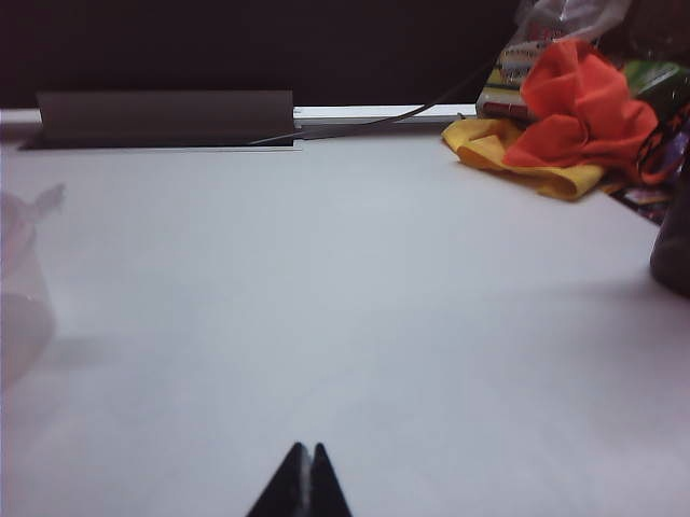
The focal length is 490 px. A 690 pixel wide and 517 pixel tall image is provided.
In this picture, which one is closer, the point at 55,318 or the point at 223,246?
the point at 55,318

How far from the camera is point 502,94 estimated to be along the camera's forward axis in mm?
667

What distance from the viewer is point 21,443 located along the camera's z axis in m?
0.264

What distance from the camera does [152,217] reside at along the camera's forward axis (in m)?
0.494

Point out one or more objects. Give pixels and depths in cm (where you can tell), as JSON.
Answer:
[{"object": "dark cable", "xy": [373, 125]}, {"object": "round box", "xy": [22, 292]}, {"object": "orange-red cloth", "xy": [577, 102], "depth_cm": 57.9}, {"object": "yellow cloth", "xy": [559, 181], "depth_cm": 54.8}]

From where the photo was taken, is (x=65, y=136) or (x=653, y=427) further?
(x=65, y=136)

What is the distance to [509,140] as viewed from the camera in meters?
0.655

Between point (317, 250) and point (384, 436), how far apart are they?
207 millimetres

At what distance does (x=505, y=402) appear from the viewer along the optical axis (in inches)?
11.41

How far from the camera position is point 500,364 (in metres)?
0.317

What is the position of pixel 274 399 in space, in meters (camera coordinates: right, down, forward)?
(-0.046, 0.085, 0.292)

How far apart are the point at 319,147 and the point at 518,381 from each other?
468 mm

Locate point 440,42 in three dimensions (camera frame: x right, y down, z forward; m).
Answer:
(0.135, -0.326, 0.747)

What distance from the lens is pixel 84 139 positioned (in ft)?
2.298

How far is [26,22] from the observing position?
2.228 feet

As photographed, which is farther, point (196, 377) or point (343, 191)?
point (343, 191)

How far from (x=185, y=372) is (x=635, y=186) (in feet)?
1.703

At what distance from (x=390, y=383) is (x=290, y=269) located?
0.149 m
